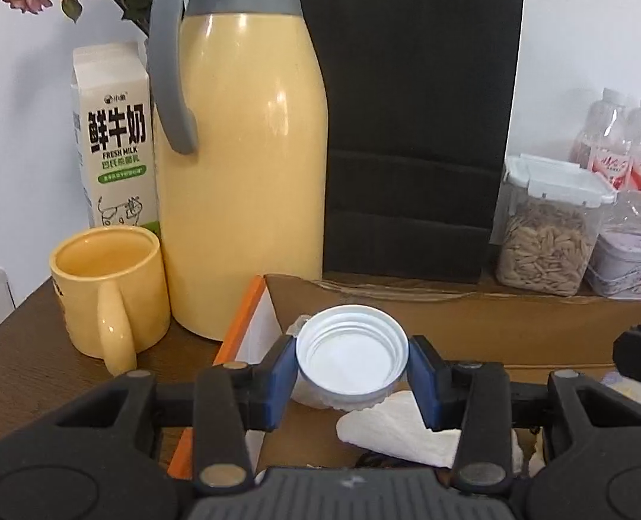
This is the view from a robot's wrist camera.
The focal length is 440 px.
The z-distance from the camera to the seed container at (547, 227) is 40.5cm.
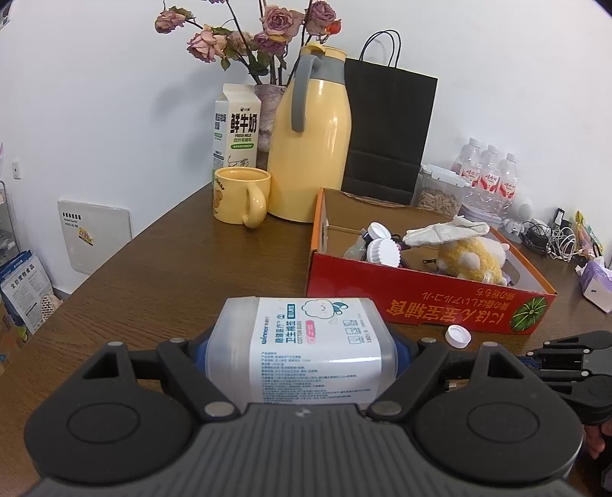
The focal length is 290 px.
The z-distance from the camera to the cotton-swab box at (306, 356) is 9.6cm.
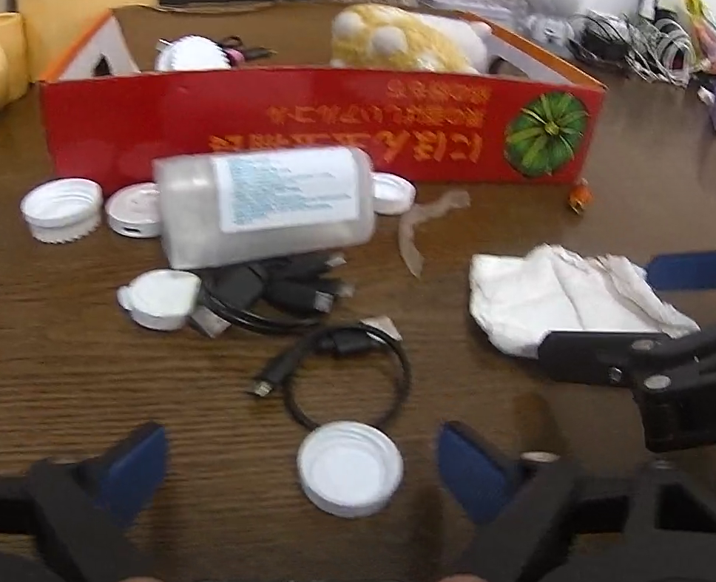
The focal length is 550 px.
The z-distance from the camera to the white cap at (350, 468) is 15.7cm.
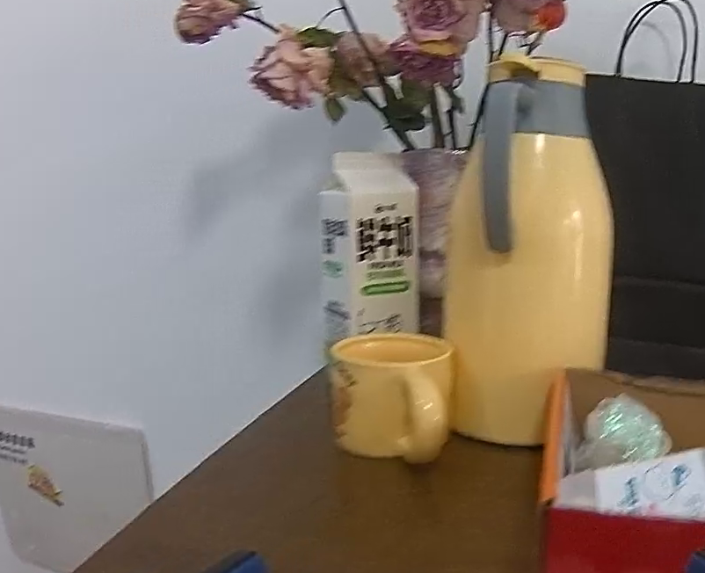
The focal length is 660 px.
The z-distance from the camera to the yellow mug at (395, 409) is 47.9cm.
